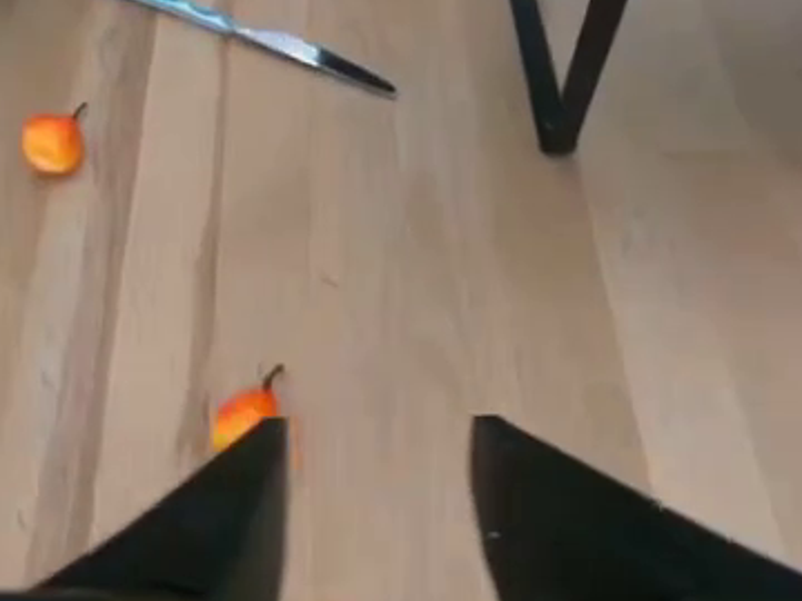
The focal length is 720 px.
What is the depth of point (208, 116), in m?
0.404
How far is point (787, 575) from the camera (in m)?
0.061
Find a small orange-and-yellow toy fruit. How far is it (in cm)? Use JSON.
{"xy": [52, 143], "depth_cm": 37.7}
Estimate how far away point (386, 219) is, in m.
0.366
